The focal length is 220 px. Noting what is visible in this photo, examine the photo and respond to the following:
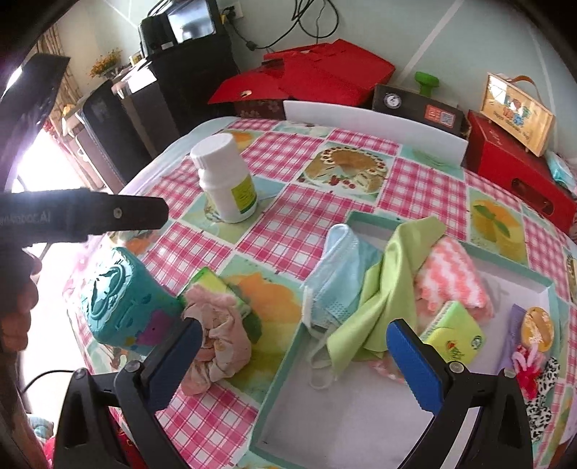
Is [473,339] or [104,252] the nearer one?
[473,339]

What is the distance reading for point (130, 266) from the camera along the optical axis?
144 millimetres

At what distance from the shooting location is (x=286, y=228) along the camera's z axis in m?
0.25

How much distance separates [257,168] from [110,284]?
0.860 feet

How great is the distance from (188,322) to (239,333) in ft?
0.24

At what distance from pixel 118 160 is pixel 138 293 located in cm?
66.4

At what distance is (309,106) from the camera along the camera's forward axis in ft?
1.32

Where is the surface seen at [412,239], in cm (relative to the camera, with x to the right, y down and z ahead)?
(9.7, -1.2, 16.0)

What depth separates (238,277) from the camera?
0.728ft

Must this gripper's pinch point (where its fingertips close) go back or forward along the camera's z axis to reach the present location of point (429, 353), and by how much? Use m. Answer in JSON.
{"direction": "back", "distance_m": 0.058}

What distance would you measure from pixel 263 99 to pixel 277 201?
37.8 centimetres

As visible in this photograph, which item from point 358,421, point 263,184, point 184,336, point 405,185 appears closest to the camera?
point 184,336

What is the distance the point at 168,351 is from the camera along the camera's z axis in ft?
0.24

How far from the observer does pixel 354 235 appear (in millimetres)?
169

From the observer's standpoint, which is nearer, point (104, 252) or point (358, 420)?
point (358, 420)

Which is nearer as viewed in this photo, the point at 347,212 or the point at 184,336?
the point at 184,336

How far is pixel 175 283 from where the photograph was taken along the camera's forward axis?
23.1cm

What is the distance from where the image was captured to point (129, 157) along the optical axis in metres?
0.53

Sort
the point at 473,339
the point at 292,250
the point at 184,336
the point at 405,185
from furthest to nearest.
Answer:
the point at 405,185
the point at 292,250
the point at 473,339
the point at 184,336

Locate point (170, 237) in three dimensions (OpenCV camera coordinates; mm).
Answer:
(-169, -24, 272)

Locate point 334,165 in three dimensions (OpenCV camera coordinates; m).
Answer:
(0.061, -0.130, 0.302)

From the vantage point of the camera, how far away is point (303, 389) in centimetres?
15.3

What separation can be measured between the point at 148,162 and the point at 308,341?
780mm

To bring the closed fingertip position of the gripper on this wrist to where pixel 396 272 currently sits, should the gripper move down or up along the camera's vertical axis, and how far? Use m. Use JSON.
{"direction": "up", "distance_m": 0.024}

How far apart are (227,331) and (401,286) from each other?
0.13 m

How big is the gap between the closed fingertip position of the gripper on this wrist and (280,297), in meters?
0.07

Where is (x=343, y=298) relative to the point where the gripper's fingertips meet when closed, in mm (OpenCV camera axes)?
(38, -2, 37)
